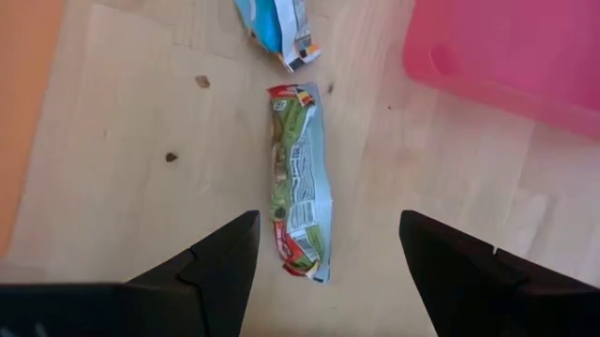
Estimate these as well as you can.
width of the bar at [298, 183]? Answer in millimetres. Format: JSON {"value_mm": 38}
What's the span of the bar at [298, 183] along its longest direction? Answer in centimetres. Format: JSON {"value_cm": 12.2}
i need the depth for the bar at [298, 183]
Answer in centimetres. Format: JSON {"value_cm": 18.7}
